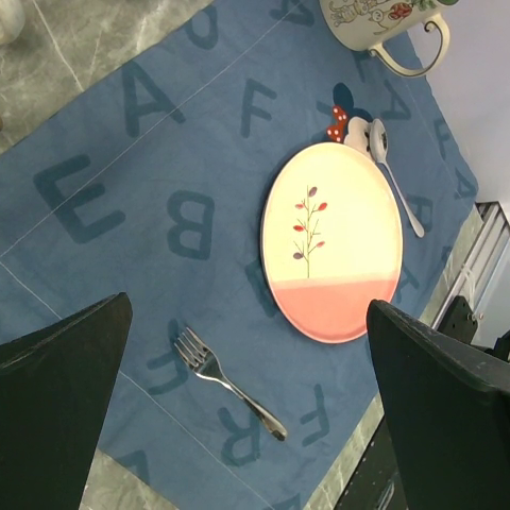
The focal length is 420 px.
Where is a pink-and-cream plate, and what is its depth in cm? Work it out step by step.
Location: (332, 225)
Opposite edges: (332, 142), (332, 342)
Span in pixels = 342 - 142 = 200 px
True span ≈ 20.9 cm
Distance = focal length * true span / span in pixels = 420 * 20.9 / 200 = 43.9 cm
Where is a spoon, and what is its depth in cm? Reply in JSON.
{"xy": [378, 135], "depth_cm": 48.2}
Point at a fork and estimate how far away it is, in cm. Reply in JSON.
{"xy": [197, 355], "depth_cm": 34.8}
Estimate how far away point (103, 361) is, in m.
0.127
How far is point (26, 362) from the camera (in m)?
0.087
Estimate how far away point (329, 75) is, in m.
0.448
